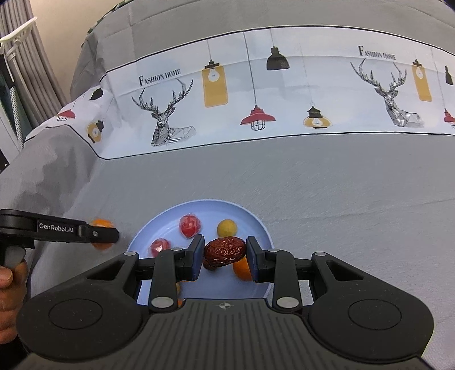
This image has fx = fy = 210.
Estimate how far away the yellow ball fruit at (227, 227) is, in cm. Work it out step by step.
True size ≈ 2.7 cm
Endpoints: (217, 229), (237, 226)
Size in the image = √((237 − 217)² + (229 − 226)²) = 20 px
Depth = focal length × true size ÷ size in the image = 210 × 2.7 ÷ 20 = 28.4 cm
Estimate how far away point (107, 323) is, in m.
0.043
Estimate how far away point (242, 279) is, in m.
0.231
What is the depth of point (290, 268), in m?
0.080
